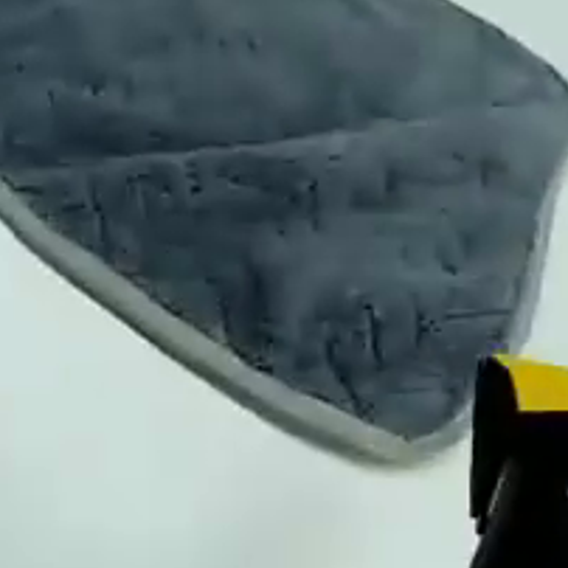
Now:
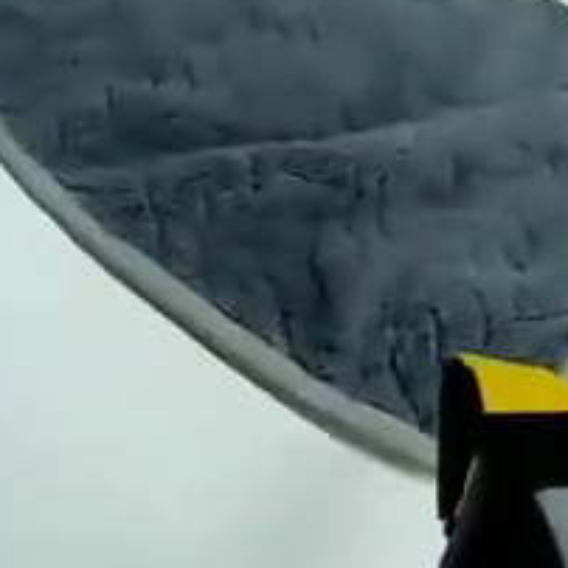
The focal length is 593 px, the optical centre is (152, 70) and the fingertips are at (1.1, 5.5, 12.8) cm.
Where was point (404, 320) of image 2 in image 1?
[340, 316]
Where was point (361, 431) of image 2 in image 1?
[302, 420]
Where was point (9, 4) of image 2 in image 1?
out of view
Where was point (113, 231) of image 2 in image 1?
[57, 229]
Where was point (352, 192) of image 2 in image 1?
[286, 197]
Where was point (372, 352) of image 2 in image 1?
[309, 346]
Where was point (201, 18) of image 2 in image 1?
[142, 28]
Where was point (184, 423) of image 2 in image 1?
[130, 413]
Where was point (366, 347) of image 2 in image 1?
[304, 340]
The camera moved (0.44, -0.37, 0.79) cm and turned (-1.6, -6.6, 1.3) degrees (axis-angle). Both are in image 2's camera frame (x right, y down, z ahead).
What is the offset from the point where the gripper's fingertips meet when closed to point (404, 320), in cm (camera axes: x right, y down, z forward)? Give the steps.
In image 1: (340, 316)
Lens distortion: too large to triangulate
Depth by eye ~ 15.6 cm
Right of the camera ~ 7.6 cm
Down from the camera ~ 7.6 cm
Offset = (right, down, depth) - fingertips = (7.6, 7.6, 15.6) - (1.1, 5.5, 12.8) = (6.5, 2.1, 2.8) cm
Would the fingertips close on that exact spot? no
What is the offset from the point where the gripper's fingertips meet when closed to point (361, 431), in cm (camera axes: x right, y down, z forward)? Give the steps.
In image 1: (302, 420)
Lens distortion: too large to triangulate
Depth by eye ~ 13.3 cm
Right of the camera ~ 5.7 cm
Down from the camera ~ 9.9 cm
Offset = (right, down, depth) - fingertips = (5.7, 9.9, 13.3) - (1.1, 5.5, 12.8) = (4.6, 4.4, 0.5) cm
Would the fingertips close on that exact spot? no
